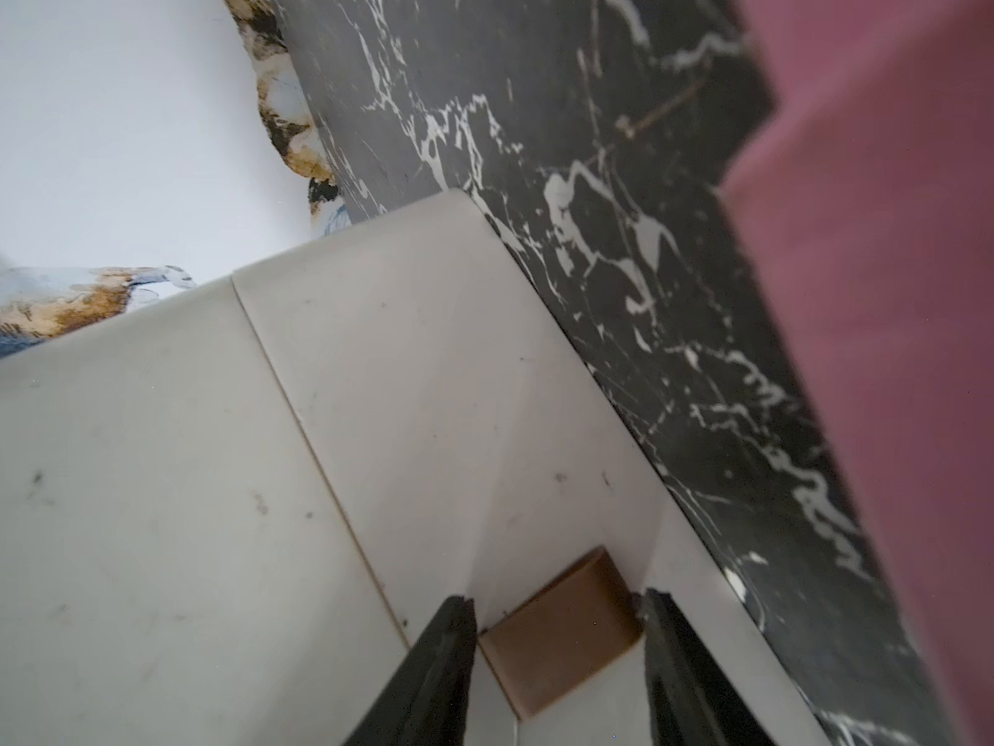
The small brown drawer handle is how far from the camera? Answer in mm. 101
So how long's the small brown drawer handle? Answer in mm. 37
